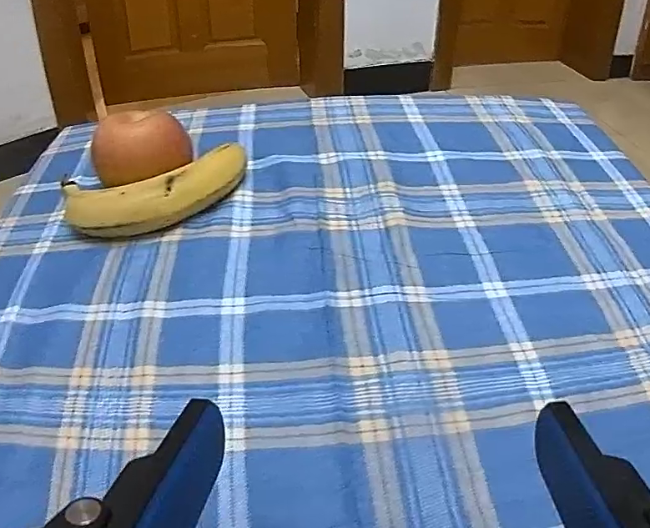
**Where in the image can you see the banana?**
(158, 209)

**Where in the image can you see an apple?**
(142, 148)

**What is the range offset of the surface at (269, 125) behind the surface at (259, 466)? A rough figure will do. Don't use digits.**
Two hundred thirty-four millimetres.

**Say the depth of the surface at (606, 319). A rough figure will do. Don't use digits.**
Two hundred sixty-seven millimetres.

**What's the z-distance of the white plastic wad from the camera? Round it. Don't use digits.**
Not in this picture.

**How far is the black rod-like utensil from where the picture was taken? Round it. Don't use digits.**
Not in the image.

